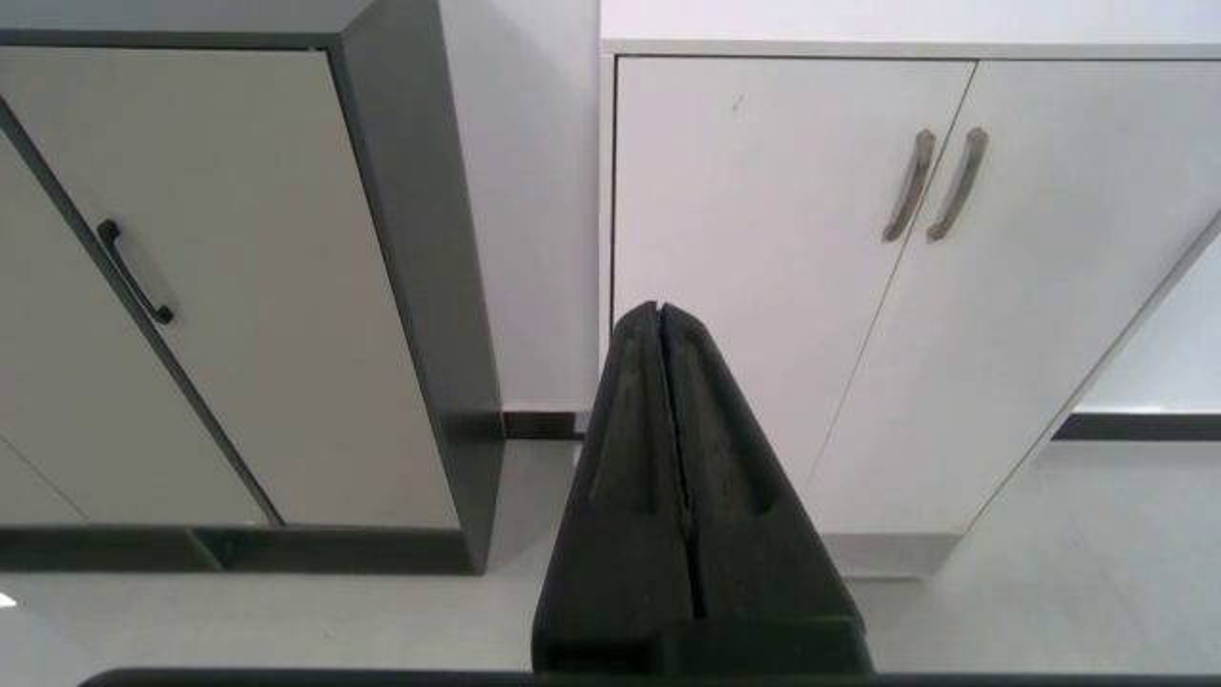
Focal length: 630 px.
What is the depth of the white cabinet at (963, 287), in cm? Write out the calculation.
Real size ≈ 49.3 cm
Edges: (603, 287), (1170, 287)
Size in pixels = 1170 − 603 = 567 px
Depth = focal length × real size ÷ size in pixels = 630 × 49.3 ÷ 567 = 54.8 cm
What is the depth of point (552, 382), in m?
1.063
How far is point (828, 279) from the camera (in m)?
0.546
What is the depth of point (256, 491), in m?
0.795
